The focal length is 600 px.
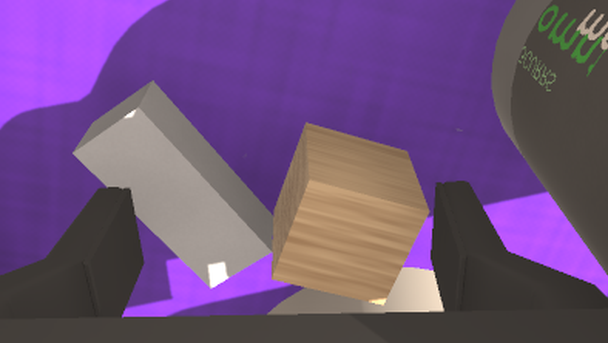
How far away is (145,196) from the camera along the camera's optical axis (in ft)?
0.479

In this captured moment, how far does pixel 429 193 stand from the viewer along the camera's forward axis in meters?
0.167

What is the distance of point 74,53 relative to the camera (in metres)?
0.144

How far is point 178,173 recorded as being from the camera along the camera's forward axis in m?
0.143

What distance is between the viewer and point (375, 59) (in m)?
0.146

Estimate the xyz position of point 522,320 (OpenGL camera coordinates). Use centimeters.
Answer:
(2.6, -1.8, -7.4)

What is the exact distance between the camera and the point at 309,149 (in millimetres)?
143

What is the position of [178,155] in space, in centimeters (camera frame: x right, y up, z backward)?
(-2.9, 0.4, -14.1)

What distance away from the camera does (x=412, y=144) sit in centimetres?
15.9

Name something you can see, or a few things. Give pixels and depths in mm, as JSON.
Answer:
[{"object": "block", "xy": [346, 215], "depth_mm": 135}]

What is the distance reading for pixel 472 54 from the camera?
146 millimetres
